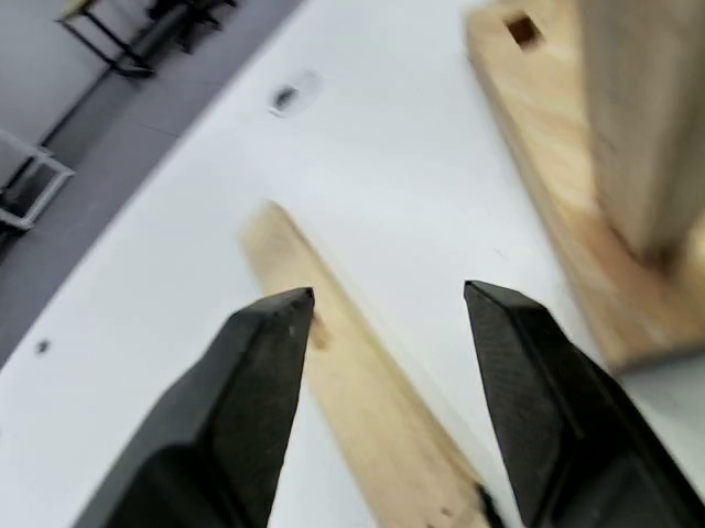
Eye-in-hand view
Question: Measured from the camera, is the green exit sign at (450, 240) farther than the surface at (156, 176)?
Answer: I don't see the green exit sign anywhere in the frame.

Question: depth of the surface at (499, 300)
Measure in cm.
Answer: From the lens, the surface at (499, 300) is about 7.5 centimetres away.

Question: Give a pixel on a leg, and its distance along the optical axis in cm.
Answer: (364, 407), 16.8 centimetres

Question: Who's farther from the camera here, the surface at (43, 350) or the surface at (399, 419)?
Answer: Out of the surface at (43, 350) and the surface at (399, 419), the one further from the camera is the surface at (43, 350).

